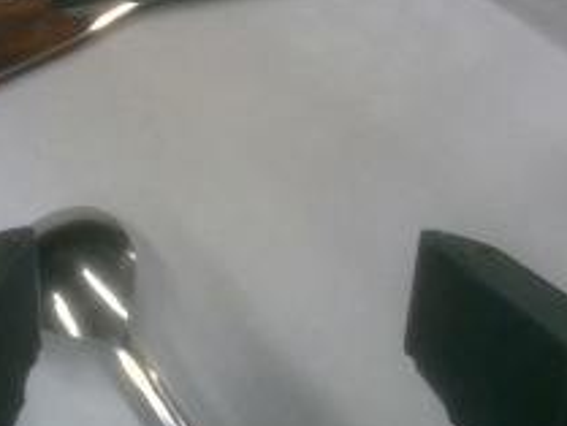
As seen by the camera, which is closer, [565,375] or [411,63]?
[565,375]

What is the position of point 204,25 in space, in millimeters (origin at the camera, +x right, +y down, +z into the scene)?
(-29, -67, 210)

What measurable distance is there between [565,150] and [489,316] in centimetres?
12.2

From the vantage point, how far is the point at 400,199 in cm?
17.9

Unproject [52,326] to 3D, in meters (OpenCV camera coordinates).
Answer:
(-0.059, 0.029, 0.143)

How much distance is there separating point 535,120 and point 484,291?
0.409ft

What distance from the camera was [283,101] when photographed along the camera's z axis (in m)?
0.195

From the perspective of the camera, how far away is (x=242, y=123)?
19.0 centimetres

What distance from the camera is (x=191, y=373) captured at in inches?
5.92

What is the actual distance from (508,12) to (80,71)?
5.80 inches

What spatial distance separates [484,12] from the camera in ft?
0.714

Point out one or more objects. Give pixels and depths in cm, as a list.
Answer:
- metal spoon [126,332]: 14.7 cm

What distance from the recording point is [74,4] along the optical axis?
20.3 centimetres

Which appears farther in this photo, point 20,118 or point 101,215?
point 20,118

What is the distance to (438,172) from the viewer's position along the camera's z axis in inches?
7.26

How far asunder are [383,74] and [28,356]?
0.152m

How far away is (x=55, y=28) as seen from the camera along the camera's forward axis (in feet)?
0.639

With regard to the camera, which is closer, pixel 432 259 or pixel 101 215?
pixel 432 259
